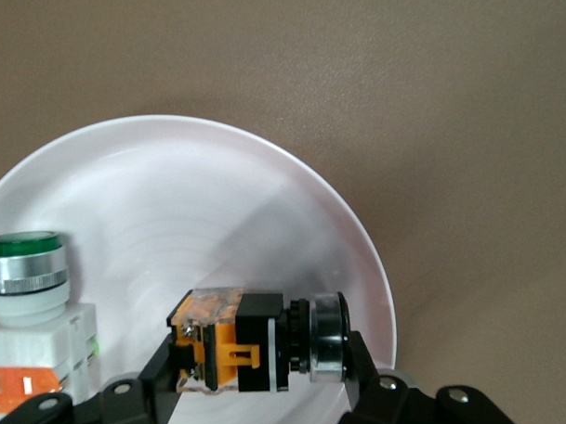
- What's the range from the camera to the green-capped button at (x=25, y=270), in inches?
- 5.6 in
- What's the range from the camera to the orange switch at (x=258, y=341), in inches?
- 5.2 in
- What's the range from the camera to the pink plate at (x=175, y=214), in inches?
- 6.2 in
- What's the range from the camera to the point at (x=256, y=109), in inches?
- 6.1 in
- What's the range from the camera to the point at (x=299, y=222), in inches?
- 6.1 in
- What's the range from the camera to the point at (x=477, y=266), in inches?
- 6.3 in
